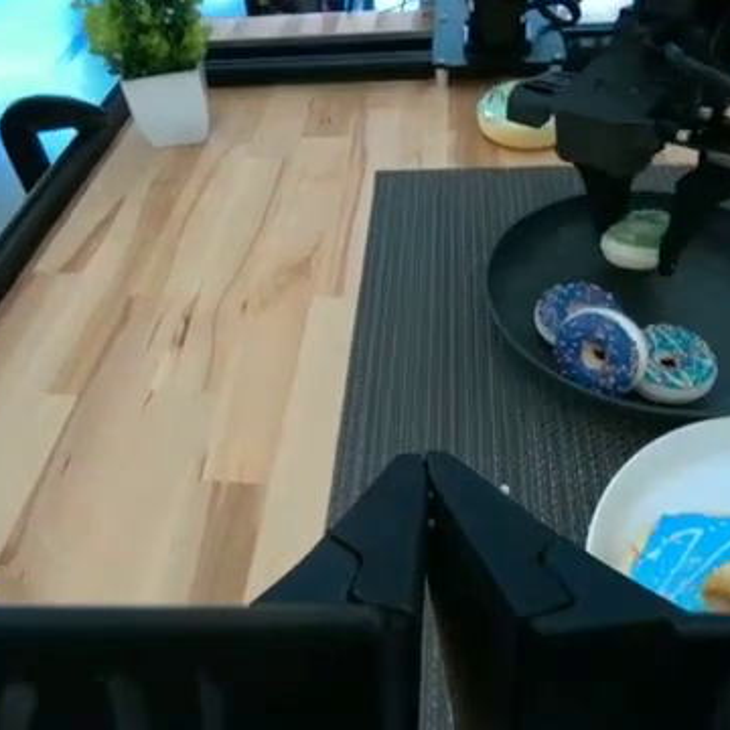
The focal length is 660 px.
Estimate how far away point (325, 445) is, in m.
0.359
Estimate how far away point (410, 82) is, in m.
0.654
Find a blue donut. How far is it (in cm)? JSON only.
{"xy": [599, 335], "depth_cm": 33.6}
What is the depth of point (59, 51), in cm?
311.2
